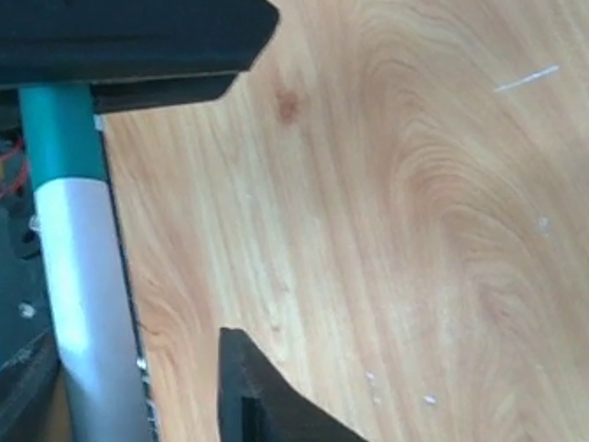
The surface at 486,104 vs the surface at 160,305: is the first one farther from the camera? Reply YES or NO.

NO

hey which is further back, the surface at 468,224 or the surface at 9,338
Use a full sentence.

Of the surface at 468,224 and the surface at 9,338, the camera is farther from the surface at 9,338.

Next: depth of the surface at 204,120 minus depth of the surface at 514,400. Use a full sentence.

Subtracting the depth of the surface at 514,400 from that of the surface at 204,120 gives 10.3 cm.

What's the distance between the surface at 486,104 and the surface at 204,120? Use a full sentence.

The surface at 486,104 and the surface at 204,120 are 14.0 cm apart.

